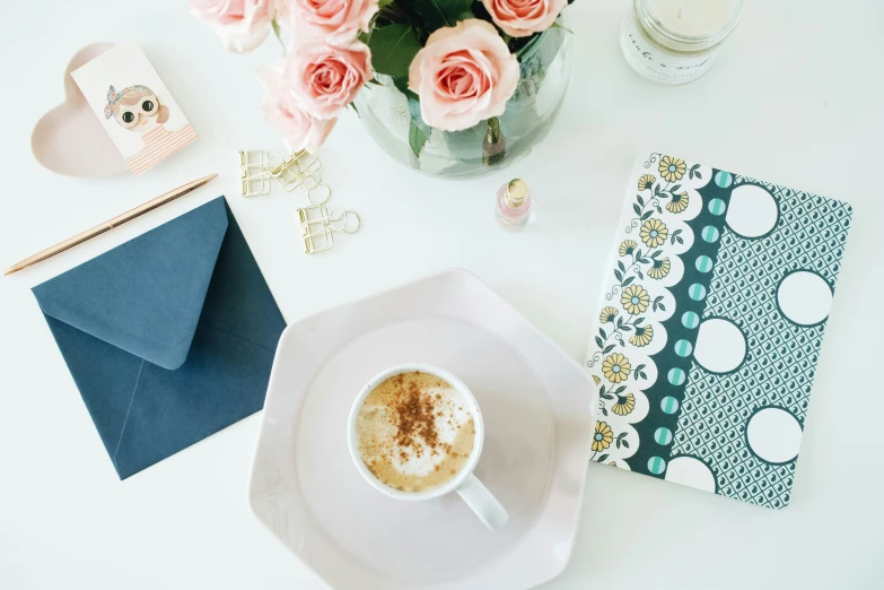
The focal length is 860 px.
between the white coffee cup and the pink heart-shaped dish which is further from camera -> The pink heart-shaped dish
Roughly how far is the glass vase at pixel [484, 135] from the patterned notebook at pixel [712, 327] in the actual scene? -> 7.8 inches
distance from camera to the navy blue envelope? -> 22.6 inches
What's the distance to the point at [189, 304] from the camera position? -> 22.6 inches
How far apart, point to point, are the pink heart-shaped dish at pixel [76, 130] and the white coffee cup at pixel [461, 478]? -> 14.2 inches
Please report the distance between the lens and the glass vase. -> 20.0 inches
